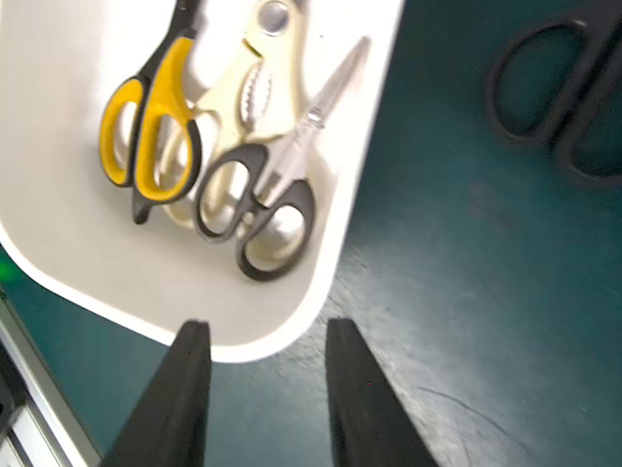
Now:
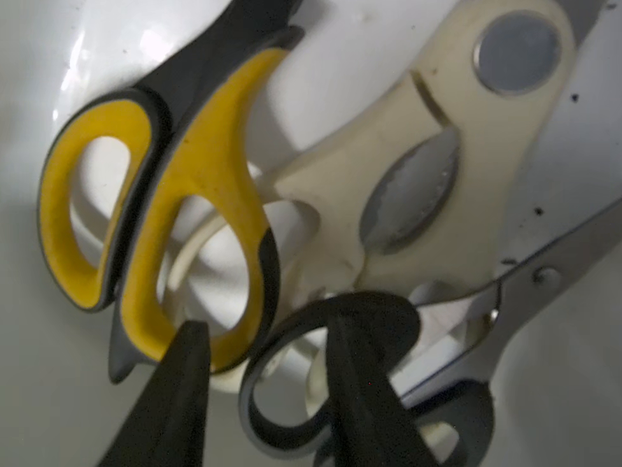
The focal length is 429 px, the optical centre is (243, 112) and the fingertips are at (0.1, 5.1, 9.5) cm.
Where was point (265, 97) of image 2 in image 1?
[187, 66]
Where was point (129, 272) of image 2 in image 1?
[137, 159]
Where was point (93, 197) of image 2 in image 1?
[122, 134]
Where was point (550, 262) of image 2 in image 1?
[314, 111]
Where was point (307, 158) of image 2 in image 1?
[210, 89]
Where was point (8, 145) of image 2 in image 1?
[85, 117]
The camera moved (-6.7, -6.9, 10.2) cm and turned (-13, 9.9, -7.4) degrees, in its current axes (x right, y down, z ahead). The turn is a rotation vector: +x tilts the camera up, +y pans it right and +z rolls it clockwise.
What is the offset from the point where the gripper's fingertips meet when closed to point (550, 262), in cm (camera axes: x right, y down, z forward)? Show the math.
In image 1: (314, 111)
Lens distortion: small
Without the rotation = (314, 111) rotated by (13, -9.9, 7.4) degrees = (246, 17)
Shift in x = 246 − 550 = -304 px
Pixels from centre = 246 − 243 = 3 px
Depth = (focal length × move right − pixels from centre × move ahead) / shift = (429 × (-6.7) − 3 × 10.2) / (-304) = (-2874.3 − 30.6) / (-304) = -2904.9 / (-304) = 9.6 cm
Right of the camera ≈ 6.8 cm
Down from the camera ≈ 3.1 cm
From the fingertips = (right, down, depth) − fingertips = (6.8, 3.1, 9.6) − (0.1, 5.1, 9.5) = (6.7, -2.0, 0.1) cm
Between the fingers? no
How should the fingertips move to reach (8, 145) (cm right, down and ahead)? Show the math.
In image 1: (85, 117)
Lens distortion: small
Without the rotation = (85, 117) rotated by (13, -9.9, 7.4) degrees = (-5, -14)
Shift in y = -14 − 145 = -159 px
Pixels from centre = -14 − 112 = -126 px
Depth = (focal length × move down − pixels from centre × move ahead) / shift = (429 × (-6.9) − (-126) × 10.2) / (-159) = (-2960.1 − (-1285.2)) / (-159) = -1674.9 / (-159) = 10.5 cm
Right of the camera = (x − centre x) × depth / focal length = (8 − 243) × 10.5 / 429 = -5.8 cm
Down from the camera = (y − centre y) × depth / focal length = (145 − 112) × 10.5 / 429 = 0.8 cm
From the fingertips = (right, down, depth) − fingertips = (-5.8, 0.8, 10.5) − (0.1, 5.1, 9.5) = (-5.9, -4.3, 1.0) cm
Between the fingers? no
